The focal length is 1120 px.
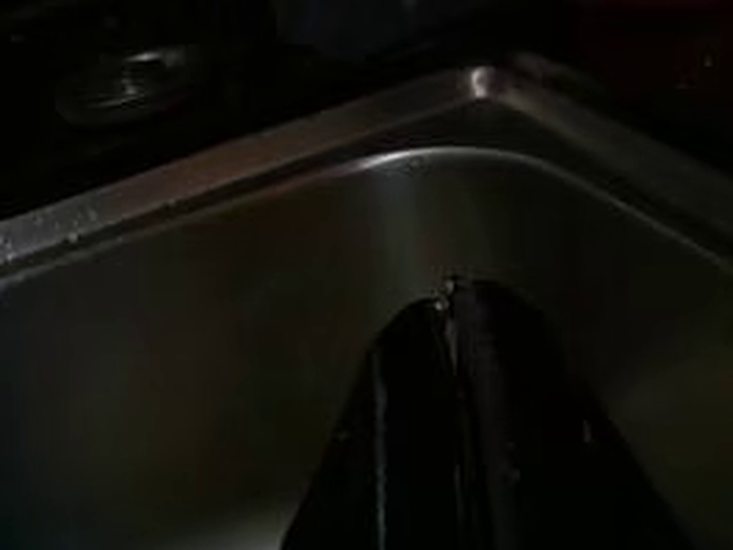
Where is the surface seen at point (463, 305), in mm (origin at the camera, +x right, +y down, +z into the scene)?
(8, 2, 95)

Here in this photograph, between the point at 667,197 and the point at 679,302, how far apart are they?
0.129 feet

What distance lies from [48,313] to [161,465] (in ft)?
0.310

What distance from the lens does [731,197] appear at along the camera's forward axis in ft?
1.257

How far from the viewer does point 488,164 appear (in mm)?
490

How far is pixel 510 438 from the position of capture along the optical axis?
81mm

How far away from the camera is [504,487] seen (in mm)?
76

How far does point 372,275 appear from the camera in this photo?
0.524 meters

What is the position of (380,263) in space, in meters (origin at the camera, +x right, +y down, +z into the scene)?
(0.006, -0.006, 0.522)

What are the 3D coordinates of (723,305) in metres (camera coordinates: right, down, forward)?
(0.118, 0.010, 0.376)

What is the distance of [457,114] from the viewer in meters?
0.522

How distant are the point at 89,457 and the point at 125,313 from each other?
72 millimetres

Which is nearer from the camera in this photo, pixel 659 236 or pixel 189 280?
pixel 659 236

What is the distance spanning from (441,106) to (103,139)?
0.521 ft

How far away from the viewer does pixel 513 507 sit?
75 millimetres

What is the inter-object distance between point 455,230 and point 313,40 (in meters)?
0.124

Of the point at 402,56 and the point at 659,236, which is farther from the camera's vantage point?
the point at 402,56

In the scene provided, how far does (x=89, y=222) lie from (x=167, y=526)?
155 mm

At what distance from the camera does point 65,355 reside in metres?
0.498

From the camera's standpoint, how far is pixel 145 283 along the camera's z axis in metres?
0.497
